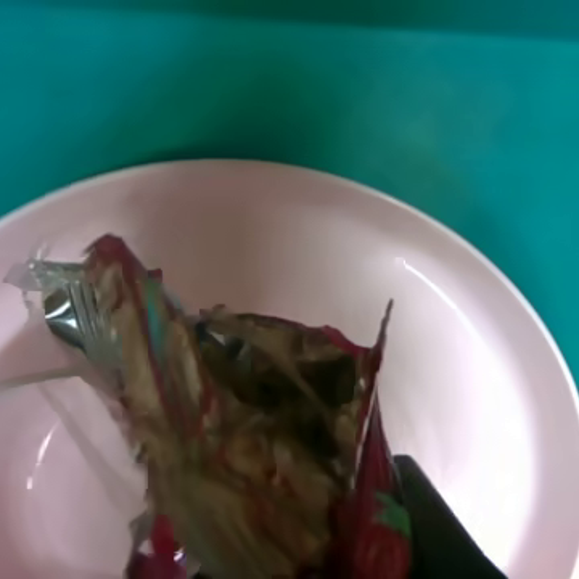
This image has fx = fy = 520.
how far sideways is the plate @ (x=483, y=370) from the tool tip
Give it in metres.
About 0.034 m to the right, I think.

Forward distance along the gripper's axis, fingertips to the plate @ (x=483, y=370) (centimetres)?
Close to 4.3 cm.

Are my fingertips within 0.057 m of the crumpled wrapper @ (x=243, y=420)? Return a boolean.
True

